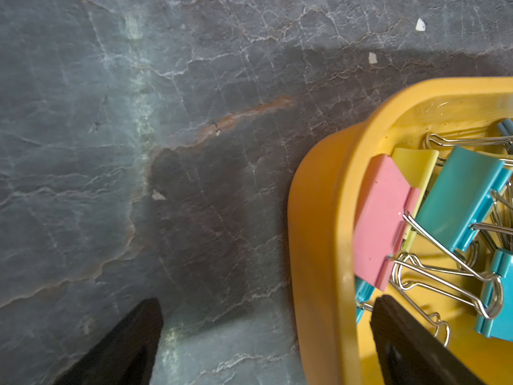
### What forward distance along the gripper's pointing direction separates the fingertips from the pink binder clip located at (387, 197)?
Roughly 3.9 cm.

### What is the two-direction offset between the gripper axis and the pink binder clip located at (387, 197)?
Correction is 5.7 cm to the right and 2.0 cm up.

